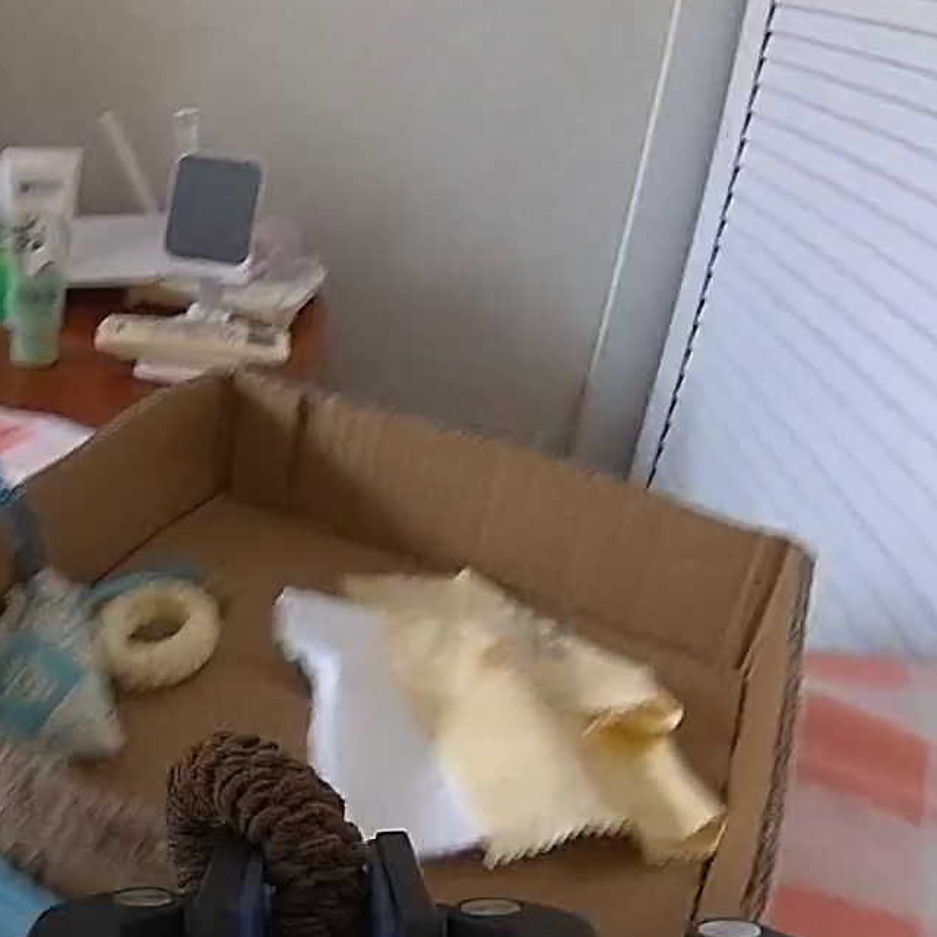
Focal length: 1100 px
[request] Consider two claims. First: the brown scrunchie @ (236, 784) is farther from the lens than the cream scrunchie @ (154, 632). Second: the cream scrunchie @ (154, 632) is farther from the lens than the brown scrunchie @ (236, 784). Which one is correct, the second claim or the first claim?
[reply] The second claim
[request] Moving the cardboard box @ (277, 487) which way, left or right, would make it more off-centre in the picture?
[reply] Left
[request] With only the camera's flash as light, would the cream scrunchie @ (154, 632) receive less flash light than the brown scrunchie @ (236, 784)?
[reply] Yes
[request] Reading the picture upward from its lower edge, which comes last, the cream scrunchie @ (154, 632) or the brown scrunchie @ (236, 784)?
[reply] The cream scrunchie
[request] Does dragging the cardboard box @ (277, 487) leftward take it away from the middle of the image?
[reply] Yes
